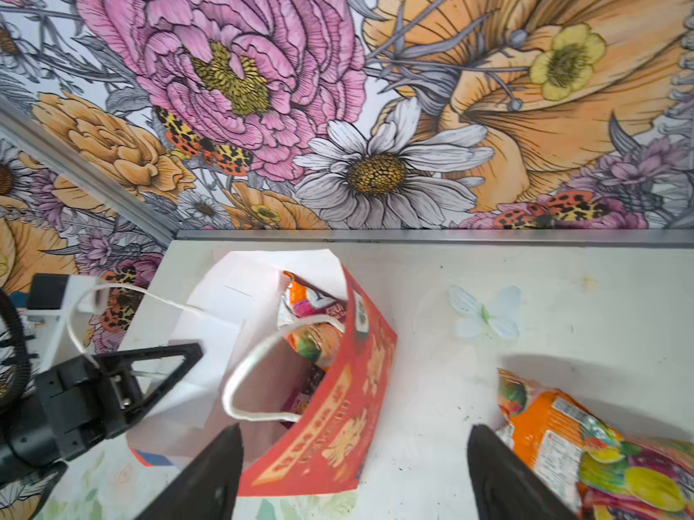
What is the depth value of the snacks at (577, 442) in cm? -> Approximately 27.3 cm.
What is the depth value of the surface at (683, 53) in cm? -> Approximately 25.6 cm.
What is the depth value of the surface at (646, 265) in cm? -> Approximately 39.3 cm.
